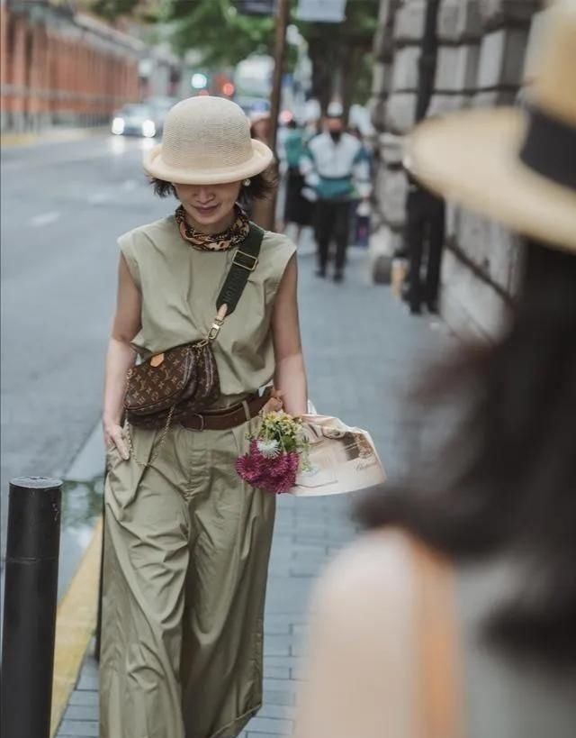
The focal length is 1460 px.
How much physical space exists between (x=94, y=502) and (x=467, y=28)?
8.74 meters

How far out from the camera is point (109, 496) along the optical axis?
12.5ft

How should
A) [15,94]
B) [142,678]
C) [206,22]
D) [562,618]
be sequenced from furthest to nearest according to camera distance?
1. [15,94]
2. [206,22]
3. [142,678]
4. [562,618]

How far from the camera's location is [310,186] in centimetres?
1708

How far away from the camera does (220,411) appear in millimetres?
3742

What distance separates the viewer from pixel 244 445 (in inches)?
148

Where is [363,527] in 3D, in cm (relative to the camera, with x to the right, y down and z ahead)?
(7, 14, 127)

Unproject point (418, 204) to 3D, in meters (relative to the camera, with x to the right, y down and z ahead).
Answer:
(1.23, -1.55, 13.74)

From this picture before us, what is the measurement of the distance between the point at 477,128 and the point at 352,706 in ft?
1.68

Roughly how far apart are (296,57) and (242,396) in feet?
152

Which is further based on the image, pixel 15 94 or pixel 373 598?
pixel 15 94

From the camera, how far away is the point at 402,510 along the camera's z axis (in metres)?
1.20

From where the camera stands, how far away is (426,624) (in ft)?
3.71

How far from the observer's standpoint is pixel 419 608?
1142 millimetres

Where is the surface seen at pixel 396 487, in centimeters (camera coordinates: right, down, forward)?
(9, 10, 124)

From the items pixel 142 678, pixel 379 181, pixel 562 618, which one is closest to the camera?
pixel 562 618

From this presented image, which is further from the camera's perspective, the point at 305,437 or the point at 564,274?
the point at 305,437

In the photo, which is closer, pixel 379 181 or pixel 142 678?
pixel 142 678

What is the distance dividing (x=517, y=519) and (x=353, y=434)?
101 inches

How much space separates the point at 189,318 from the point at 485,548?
2593 mm

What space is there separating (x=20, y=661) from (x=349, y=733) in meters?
2.46

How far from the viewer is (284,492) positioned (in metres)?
3.65

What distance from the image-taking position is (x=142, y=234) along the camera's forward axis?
3.77 meters
